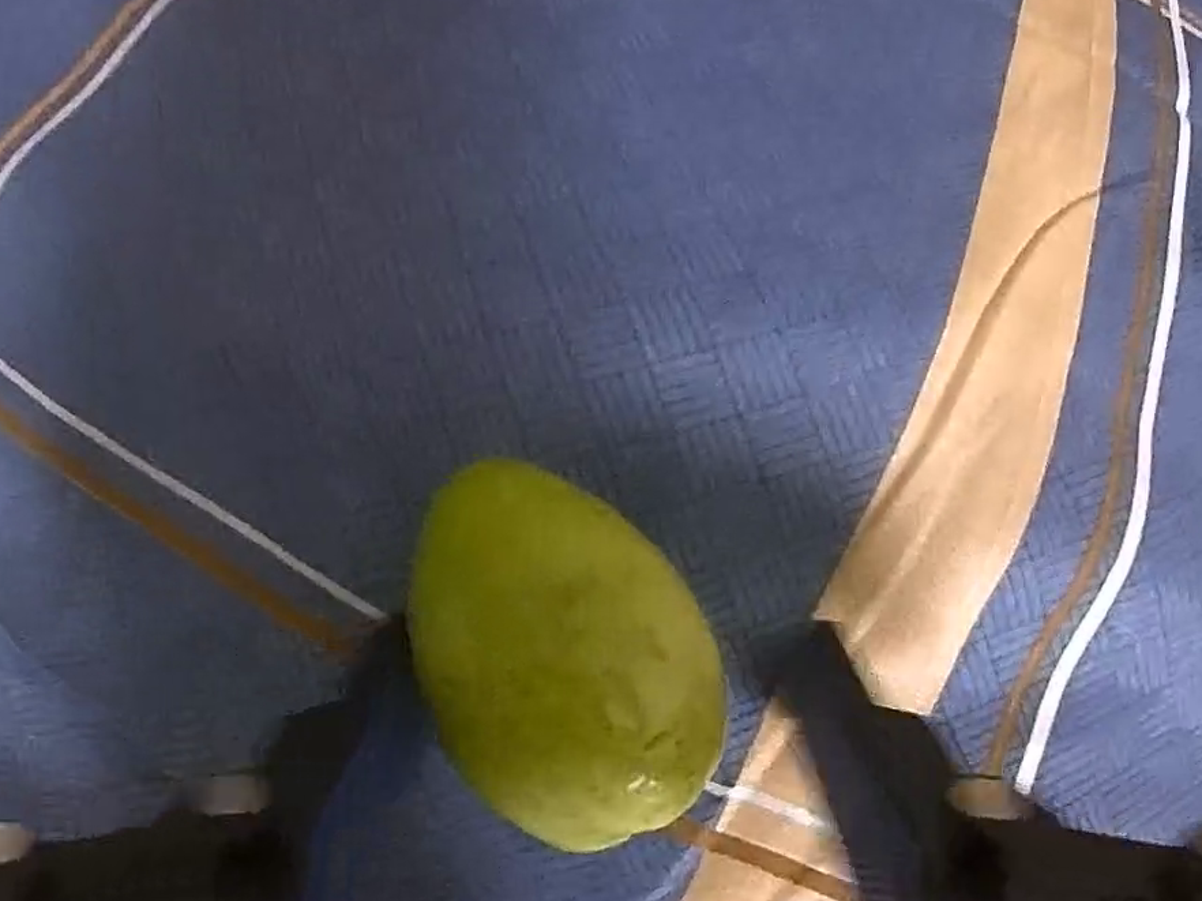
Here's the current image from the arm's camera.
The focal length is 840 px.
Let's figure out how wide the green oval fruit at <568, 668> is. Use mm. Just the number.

34

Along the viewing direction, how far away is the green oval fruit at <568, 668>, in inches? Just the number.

3.4

